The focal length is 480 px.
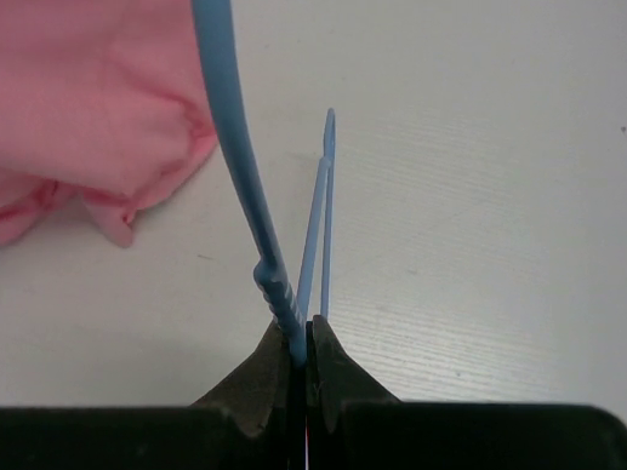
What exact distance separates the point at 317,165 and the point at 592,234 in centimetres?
20.5

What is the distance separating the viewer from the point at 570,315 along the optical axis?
328mm

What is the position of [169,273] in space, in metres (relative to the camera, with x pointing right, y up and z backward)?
(-0.103, -0.027, -0.337)

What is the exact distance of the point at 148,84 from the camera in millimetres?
291

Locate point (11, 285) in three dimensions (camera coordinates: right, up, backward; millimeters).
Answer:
(-217, -36, -335)

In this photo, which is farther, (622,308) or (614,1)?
(614,1)

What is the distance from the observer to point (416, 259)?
0.339 meters

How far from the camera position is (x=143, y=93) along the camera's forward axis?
293 millimetres

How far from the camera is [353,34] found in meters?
0.391

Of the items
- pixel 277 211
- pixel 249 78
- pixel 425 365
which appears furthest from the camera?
pixel 249 78

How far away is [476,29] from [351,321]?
0.258 meters

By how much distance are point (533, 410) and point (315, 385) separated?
58 mm

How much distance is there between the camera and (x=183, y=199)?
1.156ft

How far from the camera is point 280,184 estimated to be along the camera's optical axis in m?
0.355

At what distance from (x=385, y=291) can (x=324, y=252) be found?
0.050 meters

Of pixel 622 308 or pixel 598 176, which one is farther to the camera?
pixel 598 176

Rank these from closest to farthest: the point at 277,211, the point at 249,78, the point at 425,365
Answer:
the point at 425,365 < the point at 277,211 < the point at 249,78

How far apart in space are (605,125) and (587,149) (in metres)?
0.026

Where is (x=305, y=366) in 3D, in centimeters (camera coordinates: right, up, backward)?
(-0.2, -2.8, -10.2)

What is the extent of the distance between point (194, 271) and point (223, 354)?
6.2 centimetres

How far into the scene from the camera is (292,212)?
1.146 feet

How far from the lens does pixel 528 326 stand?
1.071ft
